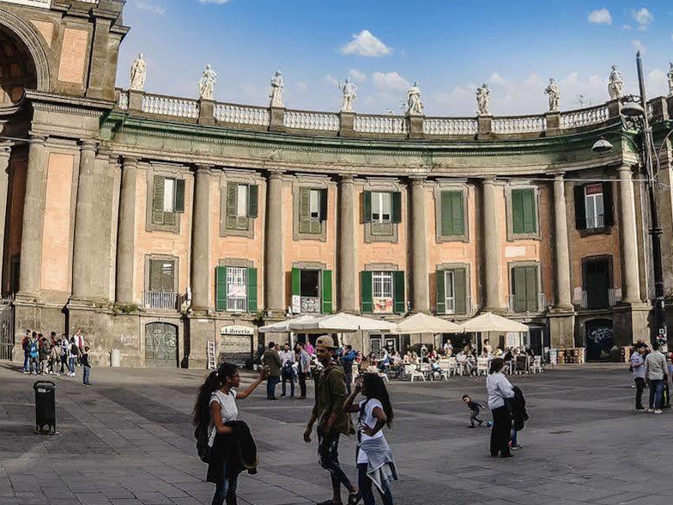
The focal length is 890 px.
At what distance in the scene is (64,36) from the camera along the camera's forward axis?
38898 mm

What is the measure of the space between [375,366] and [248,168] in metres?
17.2

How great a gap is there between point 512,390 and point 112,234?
27920mm

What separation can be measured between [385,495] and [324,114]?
35.1m

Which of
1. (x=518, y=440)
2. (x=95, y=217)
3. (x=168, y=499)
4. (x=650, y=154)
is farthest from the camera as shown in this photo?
(x=95, y=217)

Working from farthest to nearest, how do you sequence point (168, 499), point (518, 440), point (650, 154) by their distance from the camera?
point (650, 154)
point (518, 440)
point (168, 499)

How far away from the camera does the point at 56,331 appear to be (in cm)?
3610

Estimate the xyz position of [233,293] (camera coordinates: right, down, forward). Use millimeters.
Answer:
(-4435, 1755, 41401)

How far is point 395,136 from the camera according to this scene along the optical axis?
4349 centimetres

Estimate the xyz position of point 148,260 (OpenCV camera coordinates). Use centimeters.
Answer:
(-796, 26, 4040)

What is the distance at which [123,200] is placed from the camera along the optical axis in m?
40.2

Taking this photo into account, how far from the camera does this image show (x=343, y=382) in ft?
37.4

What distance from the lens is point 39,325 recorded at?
36.0 m

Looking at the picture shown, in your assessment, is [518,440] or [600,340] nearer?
[518,440]

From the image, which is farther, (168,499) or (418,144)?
(418,144)

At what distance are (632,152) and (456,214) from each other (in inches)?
359

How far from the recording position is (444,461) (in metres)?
14.1

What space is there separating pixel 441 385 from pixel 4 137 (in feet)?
70.8

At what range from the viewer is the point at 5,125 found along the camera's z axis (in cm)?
3985

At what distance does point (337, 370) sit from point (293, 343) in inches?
803

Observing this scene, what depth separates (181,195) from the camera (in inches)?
1628

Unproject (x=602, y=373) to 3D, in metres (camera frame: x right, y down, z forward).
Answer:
(10.57, 4.78, 34.51)

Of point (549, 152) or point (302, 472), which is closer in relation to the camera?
point (302, 472)
